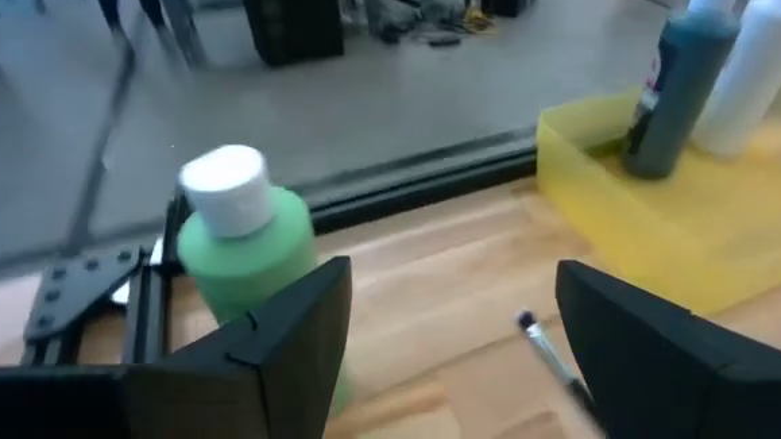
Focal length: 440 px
Q1. If a cursor moved straight across the picture from left to right, would it pass the green paint bottle @ (247,237) before the grey-blue bottle @ (700,31)?
A1. Yes

Q2. Suppose the gripper picks items starting from the bottom of the frame and working up. Which of the grey-blue bottle @ (700,31) or the green paint bottle @ (247,237) does it pick first?
A2. The green paint bottle

Q3. If a grayscale depth render shows close things white and distant things black, which would be whiter, the green paint bottle @ (247,237) or the grey-blue bottle @ (700,31)?
A3. The green paint bottle

Q4. Drawing a vertical line through the grey-blue bottle @ (700,31), how many of the green paint bottle @ (247,237) and the grey-blue bottle @ (700,31) lie strictly to its left in the picture: one or none?
A4. One

Q5. To make the grey-blue bottle @ (700,31) as far from the camera as the green paint bottle @ (247,237), which way would the grey-blue bottle @ (700,31) need to move, away from the camera or toward the camera?
A5. Toward the camera

